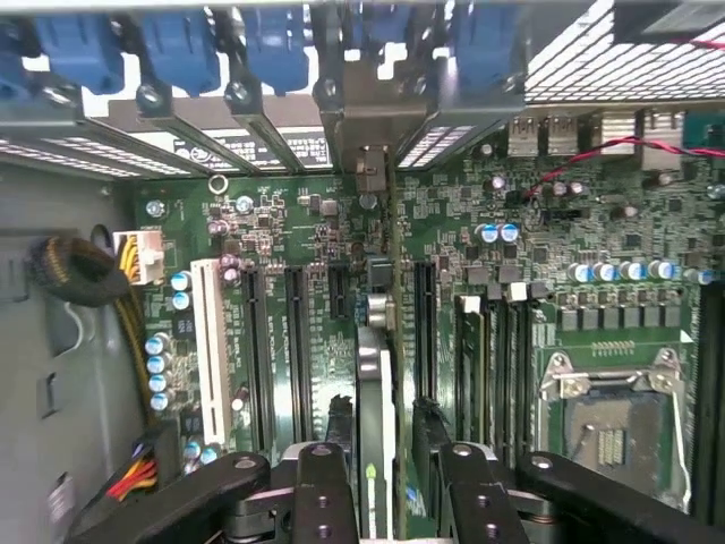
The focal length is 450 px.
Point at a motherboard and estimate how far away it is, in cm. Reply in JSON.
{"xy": [539, 316], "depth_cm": 22.0}
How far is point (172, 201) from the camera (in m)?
0.208
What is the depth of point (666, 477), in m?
0.229
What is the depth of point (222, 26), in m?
0.090
